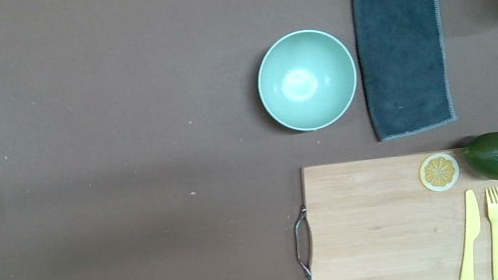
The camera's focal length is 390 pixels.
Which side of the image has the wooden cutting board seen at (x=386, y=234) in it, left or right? right
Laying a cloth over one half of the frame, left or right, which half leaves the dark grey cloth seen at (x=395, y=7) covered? right
